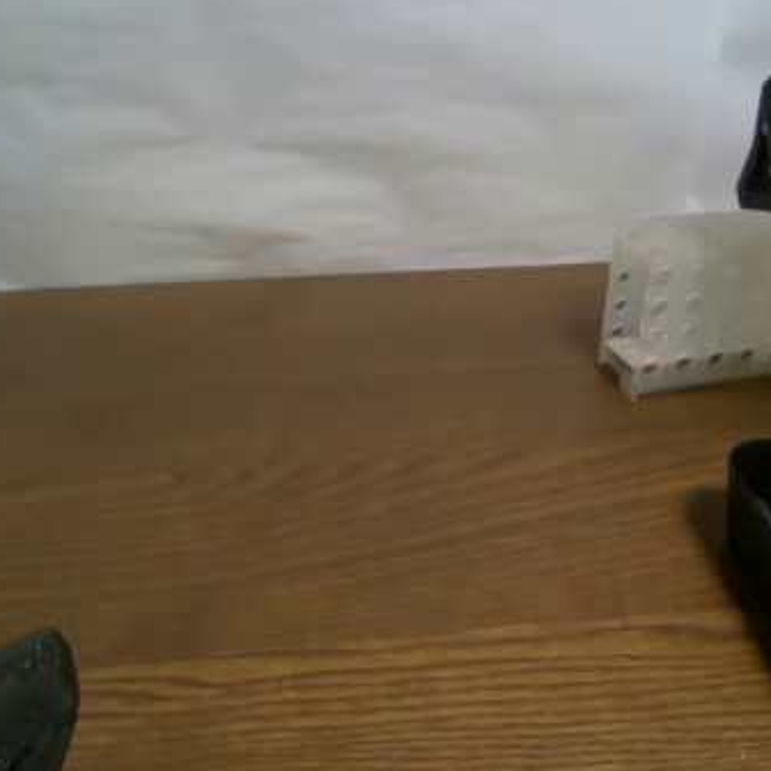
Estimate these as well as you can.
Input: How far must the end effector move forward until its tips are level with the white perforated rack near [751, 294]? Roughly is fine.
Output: 36 cm
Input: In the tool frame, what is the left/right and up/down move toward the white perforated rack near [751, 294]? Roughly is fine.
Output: 18 cm to the right, then 6 cm down
